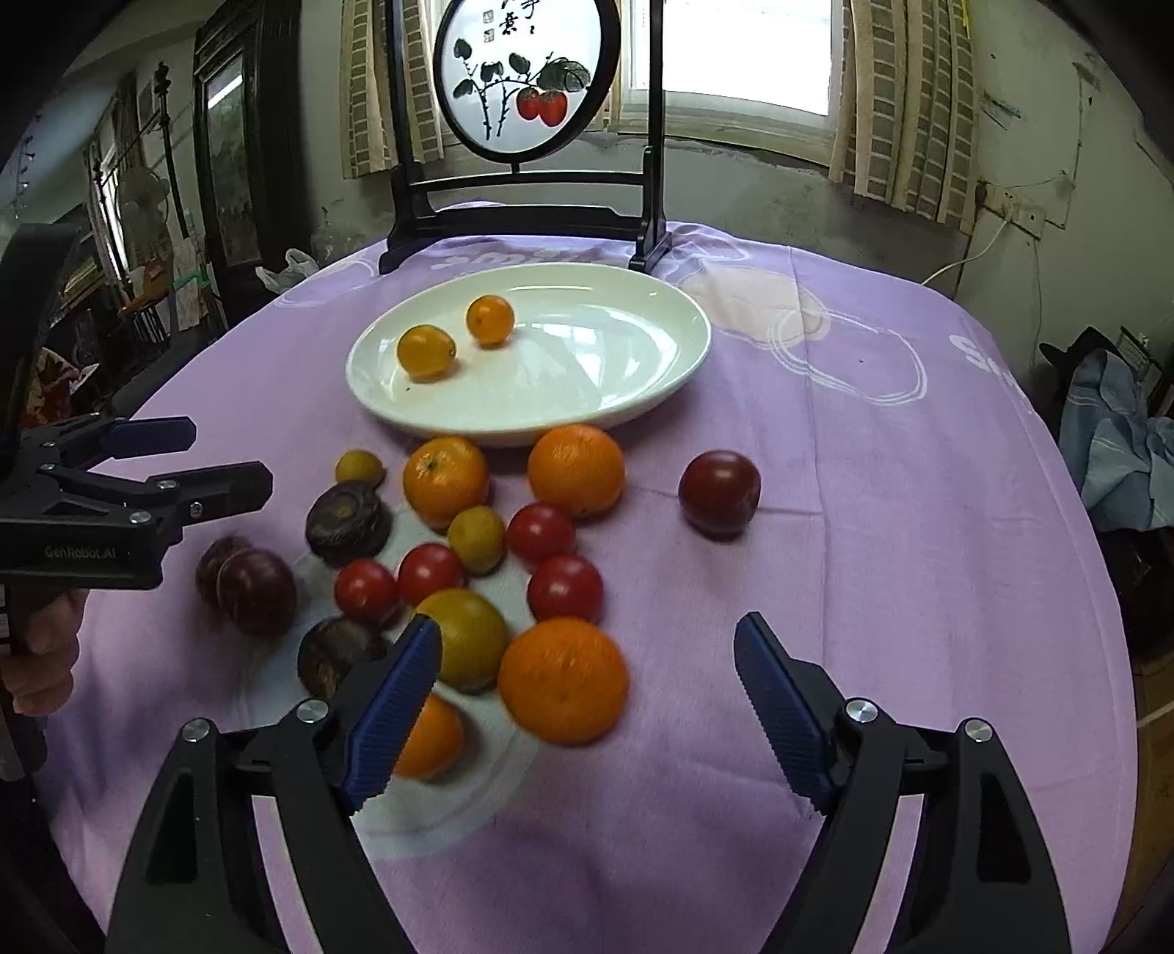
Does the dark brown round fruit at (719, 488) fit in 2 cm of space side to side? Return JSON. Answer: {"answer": false}
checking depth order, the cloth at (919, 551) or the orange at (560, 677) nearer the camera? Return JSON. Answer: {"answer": "orange"}
